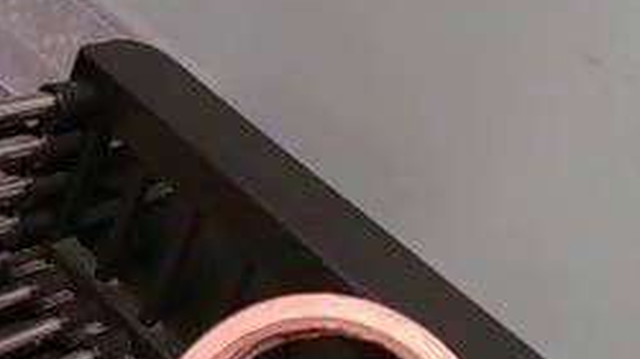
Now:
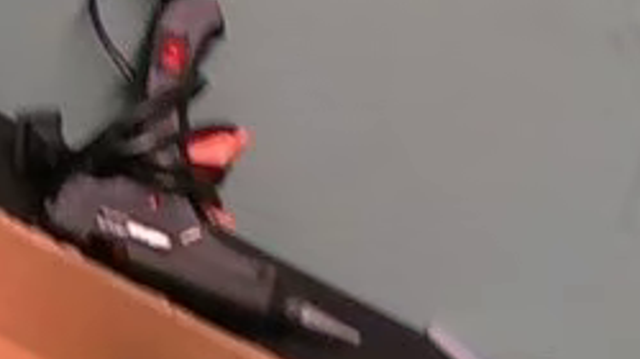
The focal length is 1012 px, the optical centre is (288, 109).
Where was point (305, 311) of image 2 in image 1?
out of view
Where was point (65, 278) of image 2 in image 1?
out of view
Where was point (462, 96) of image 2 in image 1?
out of view
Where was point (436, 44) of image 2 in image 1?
out of view
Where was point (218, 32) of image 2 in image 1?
out of view
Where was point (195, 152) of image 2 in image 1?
out of view
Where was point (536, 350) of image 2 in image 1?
out of view
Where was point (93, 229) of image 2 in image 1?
out of view
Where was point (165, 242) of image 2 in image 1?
out of view
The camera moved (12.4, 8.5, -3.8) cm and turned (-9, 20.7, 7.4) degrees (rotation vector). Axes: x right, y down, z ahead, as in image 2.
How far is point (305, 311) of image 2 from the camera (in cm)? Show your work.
Same point in image 1: out of view, so can't triangulate
Depth ≈ 37.7 cm
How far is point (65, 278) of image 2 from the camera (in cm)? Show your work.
Same point in image 1: out of view, so can't triangulate
Depth ≈ 31.1 cm
